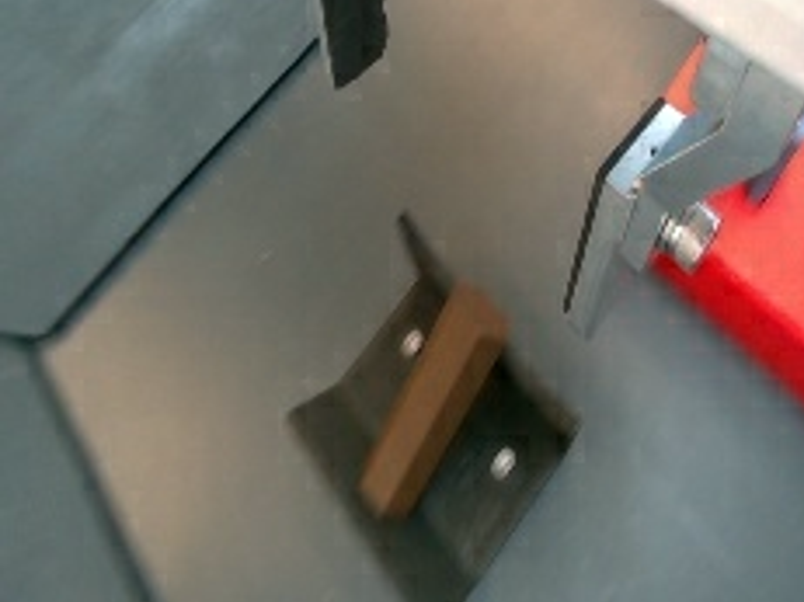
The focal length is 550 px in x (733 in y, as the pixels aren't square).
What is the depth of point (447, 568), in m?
0.291
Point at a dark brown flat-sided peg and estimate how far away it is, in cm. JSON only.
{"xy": [468, 339], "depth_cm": 25.1}
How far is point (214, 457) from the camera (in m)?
0.341
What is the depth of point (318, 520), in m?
0.321
